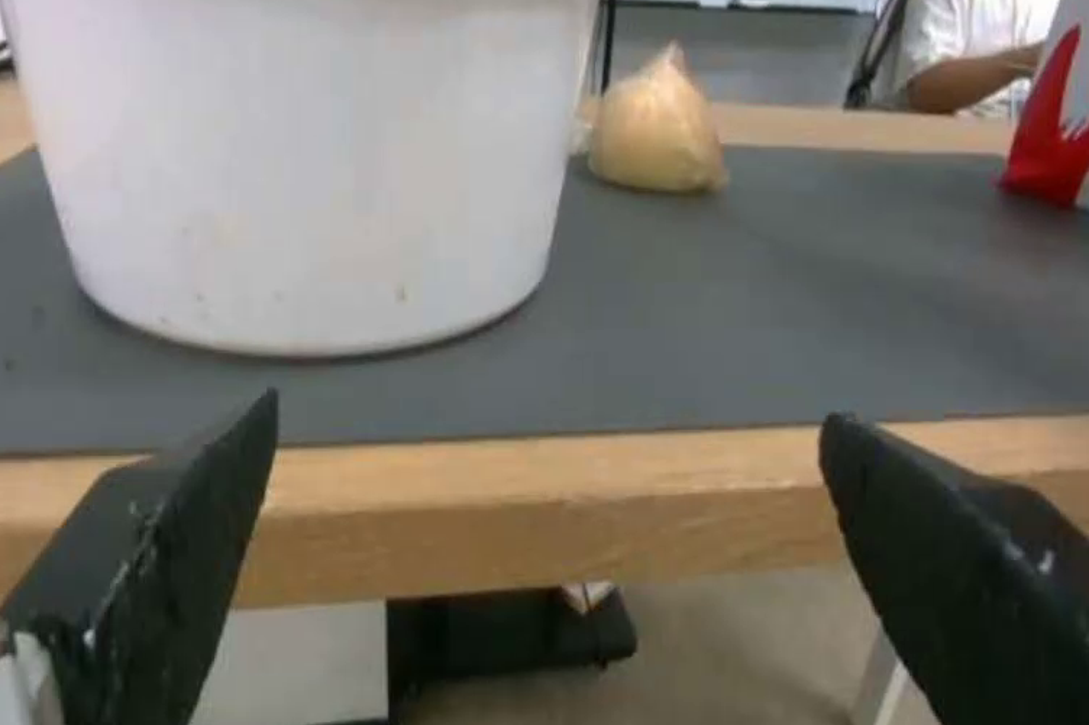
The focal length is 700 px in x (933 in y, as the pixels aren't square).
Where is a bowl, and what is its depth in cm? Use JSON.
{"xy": [291, 142], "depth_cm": 20.7}
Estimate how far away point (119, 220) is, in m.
0.218
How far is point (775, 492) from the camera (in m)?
0.220
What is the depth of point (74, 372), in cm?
23.3
